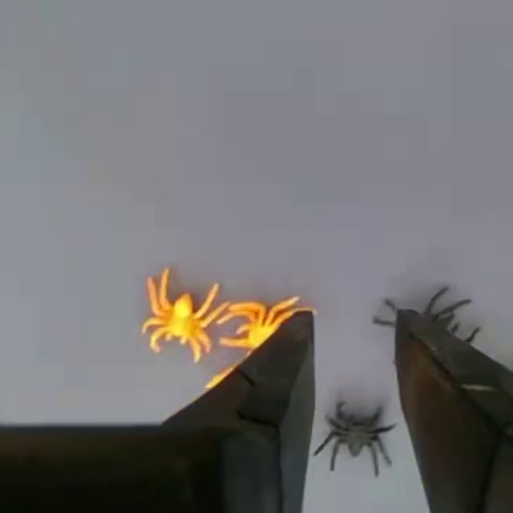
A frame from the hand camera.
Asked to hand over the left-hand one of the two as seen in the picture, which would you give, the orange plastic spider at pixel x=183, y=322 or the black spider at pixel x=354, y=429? The orange plastic spider.
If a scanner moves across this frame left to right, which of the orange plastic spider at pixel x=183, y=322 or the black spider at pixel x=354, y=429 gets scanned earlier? The orange plastic spider.
